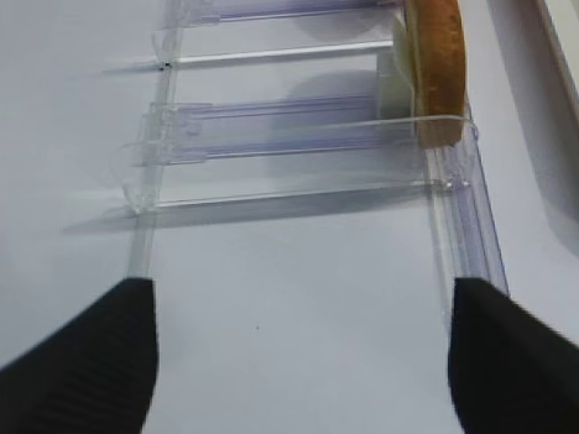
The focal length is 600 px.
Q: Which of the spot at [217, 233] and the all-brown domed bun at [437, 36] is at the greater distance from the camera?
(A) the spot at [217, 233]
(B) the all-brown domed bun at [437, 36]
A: A
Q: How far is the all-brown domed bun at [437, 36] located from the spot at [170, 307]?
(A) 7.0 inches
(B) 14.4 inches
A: A
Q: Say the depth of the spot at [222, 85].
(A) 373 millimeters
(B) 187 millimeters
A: A
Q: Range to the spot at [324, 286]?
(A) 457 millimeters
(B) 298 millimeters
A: B
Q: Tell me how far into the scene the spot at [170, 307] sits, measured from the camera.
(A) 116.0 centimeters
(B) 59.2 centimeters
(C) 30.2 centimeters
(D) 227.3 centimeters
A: C
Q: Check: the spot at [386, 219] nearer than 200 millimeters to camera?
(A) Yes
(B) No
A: B
